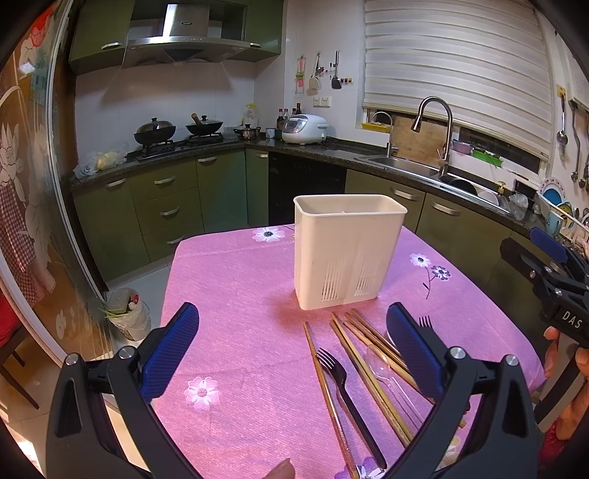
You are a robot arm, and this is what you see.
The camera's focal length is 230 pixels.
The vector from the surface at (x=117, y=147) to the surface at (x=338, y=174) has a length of 1.673 m.
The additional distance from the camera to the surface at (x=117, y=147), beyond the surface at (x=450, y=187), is 0.536 m.
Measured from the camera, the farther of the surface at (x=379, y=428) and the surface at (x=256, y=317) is the surface at (x=256, y=317).
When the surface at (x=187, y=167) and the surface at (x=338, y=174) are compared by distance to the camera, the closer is the surface at (x=338, y=174).
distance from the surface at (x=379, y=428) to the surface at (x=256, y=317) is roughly 0.227 m
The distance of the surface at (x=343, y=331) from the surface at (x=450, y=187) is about 0.815 m.
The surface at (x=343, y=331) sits 0.292 m from the camera.
